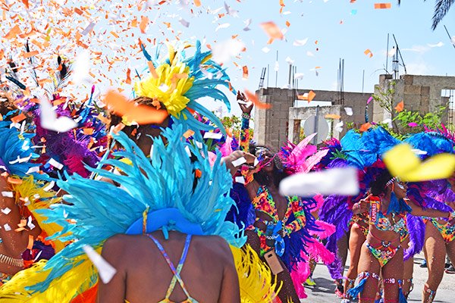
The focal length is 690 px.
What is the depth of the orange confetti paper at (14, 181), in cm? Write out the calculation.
Edge pixels: (7, 180), (22, 181)
Actual size ≈ 9.2 cm
Size in the image = √((22 − 7)² + (181 − 180)²) = 15 px
Distance from the camera = focal length × actual size ÷ size in the image = 690 × 9.2 ÷ 15 = 423.2 cm
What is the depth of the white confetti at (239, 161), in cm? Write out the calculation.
Edge pixels: (233, 165), (245, 159)
Actual size ≈ 9.5 cm
Size in the image = √((245 − 233)² + (165 − 159)²) = 13 px
Distance from the camera = focal length × actual size ÷ size in the image = 690 × 9.5 ÷ 13 = 504.2 cm
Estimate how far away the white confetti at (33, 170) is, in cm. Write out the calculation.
Edge pixels: (25, 173), (39, 170)
Actual size ≈ 9.3 cm
Size in the image = √((39 − 25)² + (173 − 170)²) = 14 px
Distance from the camera = focal length × actual size ÷ size in the image = 690 × 9.3 ÷ 14 = 458.4 cm
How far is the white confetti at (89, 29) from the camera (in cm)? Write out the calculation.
Edge pixels: (94, 22), (82, 35)
Actual size ≈ 10.2 cm
Size in the image = √((94 − 82)² + (35 − 22)²) = 18 px
Distance from the camera = focal length × actual size ÷ size in the image = 690 × 10.2 ÷ 18 = 391.0 cm
